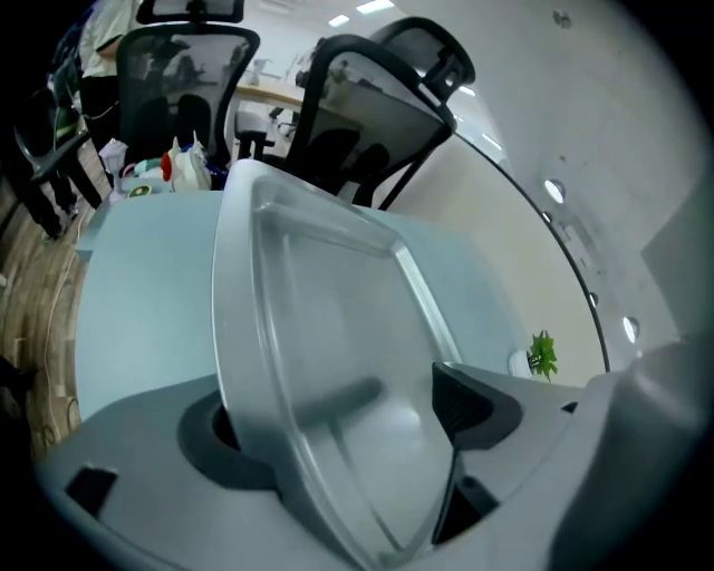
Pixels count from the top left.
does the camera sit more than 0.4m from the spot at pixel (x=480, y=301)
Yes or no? No
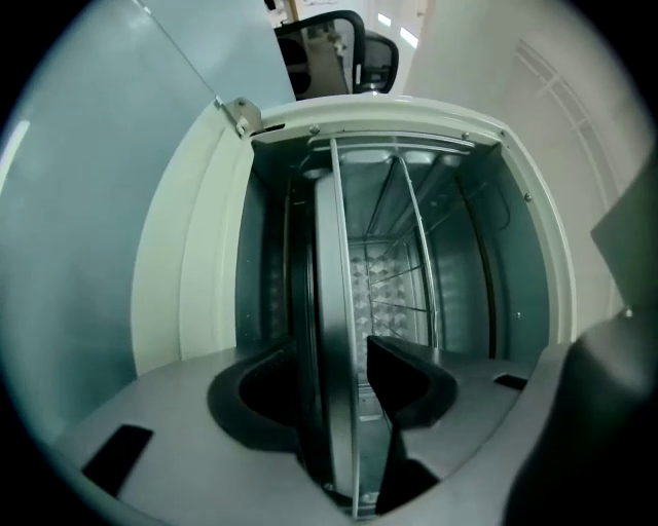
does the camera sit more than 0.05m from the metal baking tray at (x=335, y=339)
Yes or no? Yes
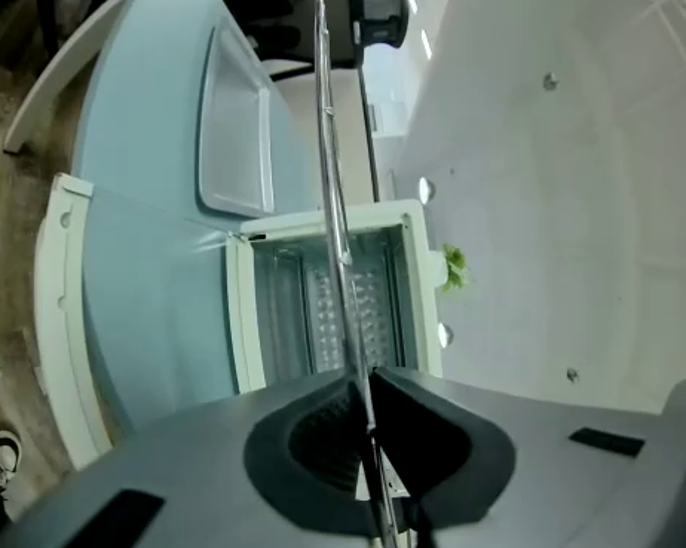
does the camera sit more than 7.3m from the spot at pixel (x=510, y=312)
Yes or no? No
